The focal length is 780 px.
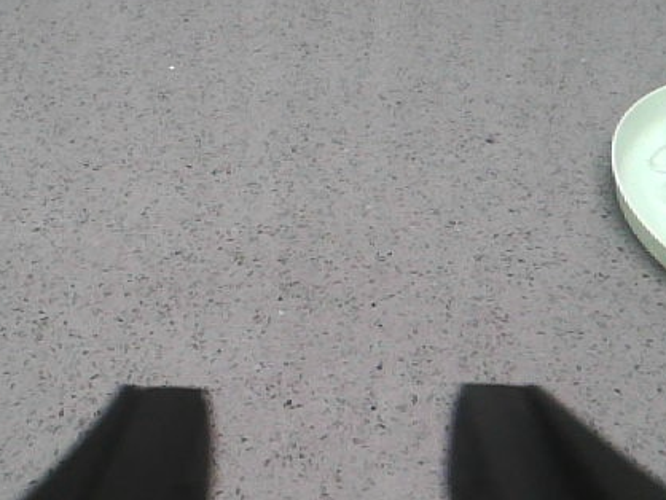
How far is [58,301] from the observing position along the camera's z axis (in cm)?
33.5

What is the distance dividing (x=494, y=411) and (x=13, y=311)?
275 mm

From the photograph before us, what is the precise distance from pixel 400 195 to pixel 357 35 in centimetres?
15.1

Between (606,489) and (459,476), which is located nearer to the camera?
(606,489)

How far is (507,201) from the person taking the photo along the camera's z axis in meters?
0.387

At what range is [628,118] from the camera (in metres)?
0.403

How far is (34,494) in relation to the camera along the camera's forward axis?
8.7 centimetres

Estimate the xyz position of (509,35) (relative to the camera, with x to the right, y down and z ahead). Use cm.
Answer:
(11.1, -13.5, 49.7)

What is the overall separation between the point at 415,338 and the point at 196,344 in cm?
9.0

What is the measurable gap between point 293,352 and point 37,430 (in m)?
0.101

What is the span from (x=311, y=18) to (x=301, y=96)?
0.087m

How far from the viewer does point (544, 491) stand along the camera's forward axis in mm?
90

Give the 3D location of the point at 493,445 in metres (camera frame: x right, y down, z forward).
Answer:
(0.020, 0.025, 0.098)

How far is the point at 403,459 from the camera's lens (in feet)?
0.940

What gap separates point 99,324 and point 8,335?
0.036 metres

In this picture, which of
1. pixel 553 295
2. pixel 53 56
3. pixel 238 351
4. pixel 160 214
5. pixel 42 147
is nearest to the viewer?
pixel 238 351

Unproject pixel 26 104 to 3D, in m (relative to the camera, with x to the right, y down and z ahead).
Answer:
(-0.169, -0.080, 0.434)

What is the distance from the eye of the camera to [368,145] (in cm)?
41.5

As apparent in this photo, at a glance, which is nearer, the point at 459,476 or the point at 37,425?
the point at 459,476

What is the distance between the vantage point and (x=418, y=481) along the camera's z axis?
11.03 inches

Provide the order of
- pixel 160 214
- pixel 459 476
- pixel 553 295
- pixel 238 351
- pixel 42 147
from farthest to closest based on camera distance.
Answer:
pixel 42 147
pixel 160 214
pixel 553 295
pixel 238 351
pixel 459 476

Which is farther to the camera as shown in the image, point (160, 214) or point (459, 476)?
point (160, 214)

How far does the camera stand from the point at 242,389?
306 mm
